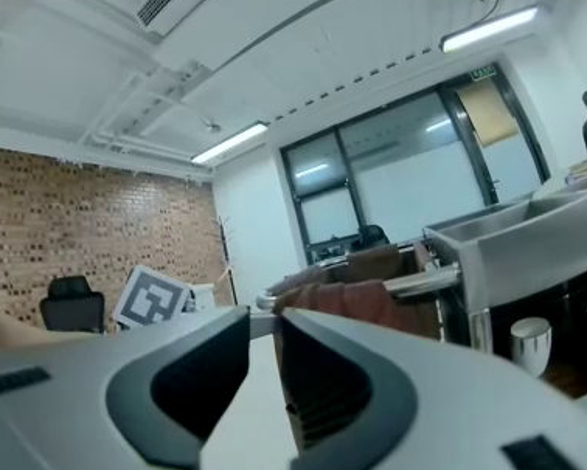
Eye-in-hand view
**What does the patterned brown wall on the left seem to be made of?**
Brick

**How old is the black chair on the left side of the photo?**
Can't tell from the photo

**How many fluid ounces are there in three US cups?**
Three US cups equal 24 US fluid ounces.

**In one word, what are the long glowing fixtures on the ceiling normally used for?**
Lighting

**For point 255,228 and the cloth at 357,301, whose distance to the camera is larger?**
point 255,228

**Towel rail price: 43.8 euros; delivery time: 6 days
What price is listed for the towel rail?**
43.8 euros

